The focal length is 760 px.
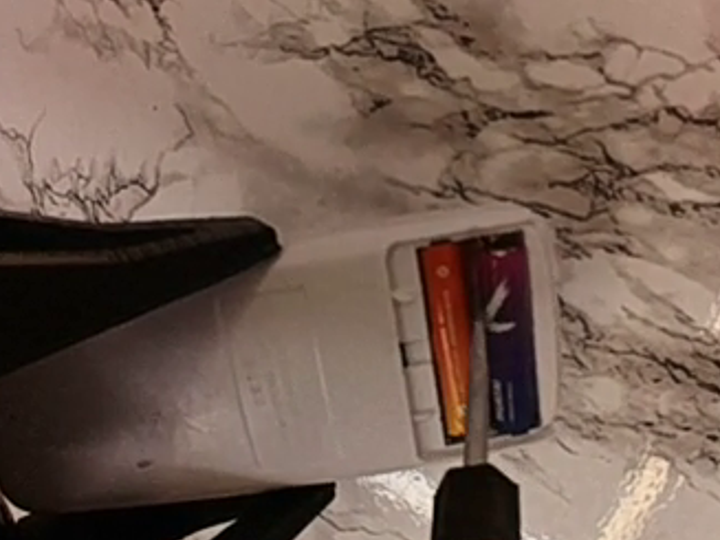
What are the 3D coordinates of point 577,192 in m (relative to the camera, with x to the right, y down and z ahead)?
(0.064, -0.023, 0.217)

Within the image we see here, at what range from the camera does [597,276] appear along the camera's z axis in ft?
0.705

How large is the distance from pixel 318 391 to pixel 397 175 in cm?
11.1

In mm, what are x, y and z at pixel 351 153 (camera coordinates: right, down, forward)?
(-3, -39, 255)

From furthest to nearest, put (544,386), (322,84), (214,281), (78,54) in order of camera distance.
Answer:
(78,54) > (322,84) > (544,386) > (214,281)

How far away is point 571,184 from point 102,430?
14.7cm

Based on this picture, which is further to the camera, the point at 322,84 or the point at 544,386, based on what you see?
the point at 322,84

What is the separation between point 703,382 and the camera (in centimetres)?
20.0

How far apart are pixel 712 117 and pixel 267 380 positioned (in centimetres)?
14.3

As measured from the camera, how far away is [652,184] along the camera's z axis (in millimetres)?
206

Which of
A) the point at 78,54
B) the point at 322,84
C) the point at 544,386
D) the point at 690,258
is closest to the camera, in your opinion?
the point at 544,386

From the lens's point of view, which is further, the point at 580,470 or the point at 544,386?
the point at 580,470

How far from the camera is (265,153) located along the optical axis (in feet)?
0.897

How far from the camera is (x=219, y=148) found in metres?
0.284

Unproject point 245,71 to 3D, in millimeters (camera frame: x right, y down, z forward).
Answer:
(-44, -74, 278)

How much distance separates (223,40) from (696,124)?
17.8cm

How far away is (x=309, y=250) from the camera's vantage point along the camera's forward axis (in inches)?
5.81

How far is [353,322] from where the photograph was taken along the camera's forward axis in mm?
150

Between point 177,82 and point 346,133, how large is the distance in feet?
0.280

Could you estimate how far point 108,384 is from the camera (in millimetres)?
149

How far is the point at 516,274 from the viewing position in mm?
149

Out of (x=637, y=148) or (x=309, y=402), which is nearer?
(x=309, y=402)

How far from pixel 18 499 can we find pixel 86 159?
20.0cm
